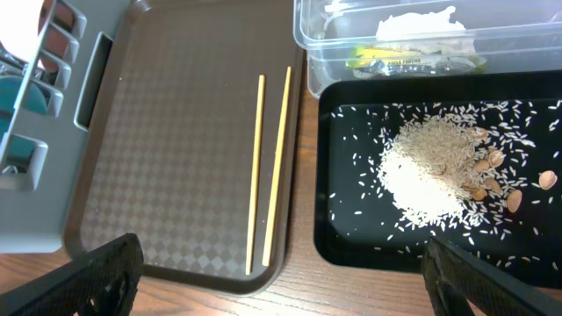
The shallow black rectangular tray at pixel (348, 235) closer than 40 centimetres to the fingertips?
yes
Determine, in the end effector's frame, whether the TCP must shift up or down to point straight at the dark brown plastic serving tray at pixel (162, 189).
down
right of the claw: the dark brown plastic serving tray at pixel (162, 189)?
no
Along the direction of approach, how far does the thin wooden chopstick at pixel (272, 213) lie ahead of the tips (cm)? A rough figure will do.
19 centimetres
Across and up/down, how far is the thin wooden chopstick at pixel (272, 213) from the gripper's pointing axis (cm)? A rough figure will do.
left: 1 centimetre, down: 12 centimetres
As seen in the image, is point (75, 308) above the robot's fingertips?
no
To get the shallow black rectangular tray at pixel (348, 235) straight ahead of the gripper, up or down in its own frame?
down
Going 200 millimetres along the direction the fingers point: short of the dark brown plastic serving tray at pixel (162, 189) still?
yes
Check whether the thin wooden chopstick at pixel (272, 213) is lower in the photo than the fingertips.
no
